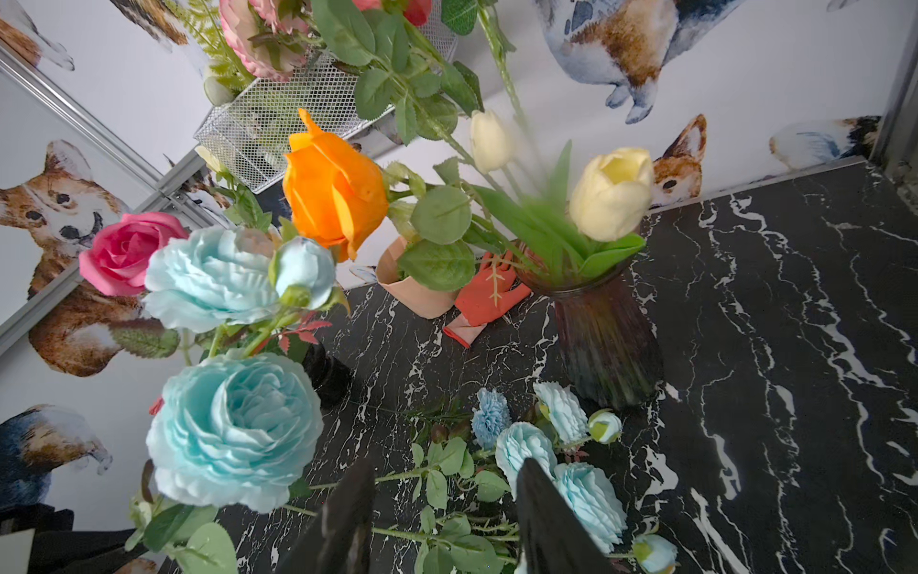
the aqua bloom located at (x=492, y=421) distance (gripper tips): 31.8 centimetres
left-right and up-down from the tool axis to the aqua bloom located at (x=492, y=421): 5.5 centimetres right, 22.0 centimetres down
